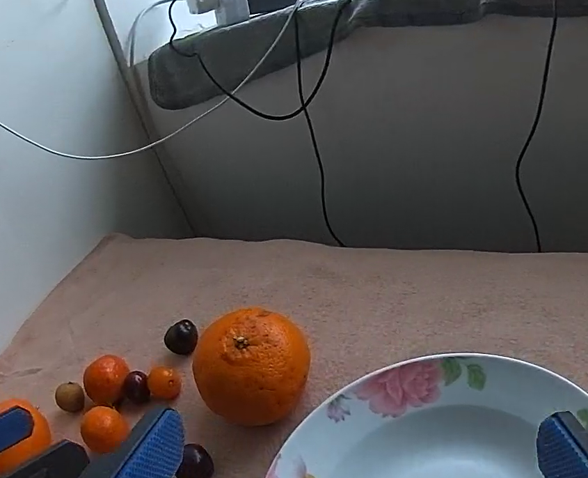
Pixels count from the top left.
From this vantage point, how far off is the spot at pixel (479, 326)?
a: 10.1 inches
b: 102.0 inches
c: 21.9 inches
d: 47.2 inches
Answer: a
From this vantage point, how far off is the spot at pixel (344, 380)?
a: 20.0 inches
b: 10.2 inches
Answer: b
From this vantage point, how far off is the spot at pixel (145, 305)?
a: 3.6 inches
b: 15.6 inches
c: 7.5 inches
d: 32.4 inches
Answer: b
